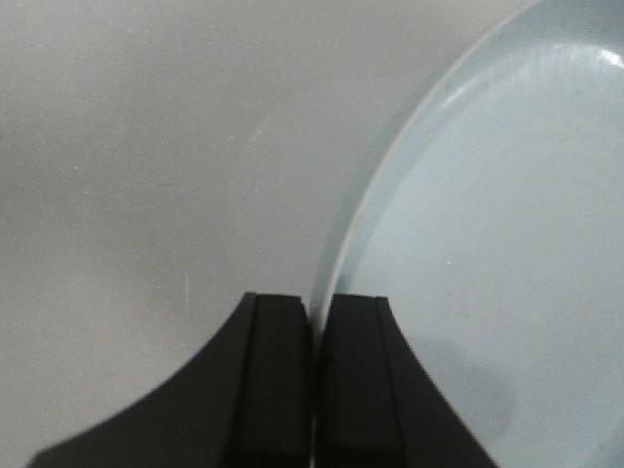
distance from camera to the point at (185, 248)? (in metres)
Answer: 0.216 m
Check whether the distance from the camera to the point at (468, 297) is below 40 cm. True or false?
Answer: True
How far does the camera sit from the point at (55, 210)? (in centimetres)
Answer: 20.2 cm
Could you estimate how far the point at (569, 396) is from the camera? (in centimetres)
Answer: 17.3 cm
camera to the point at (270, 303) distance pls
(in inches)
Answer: 4.4 in
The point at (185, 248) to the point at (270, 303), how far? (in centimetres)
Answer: 11.4 cm
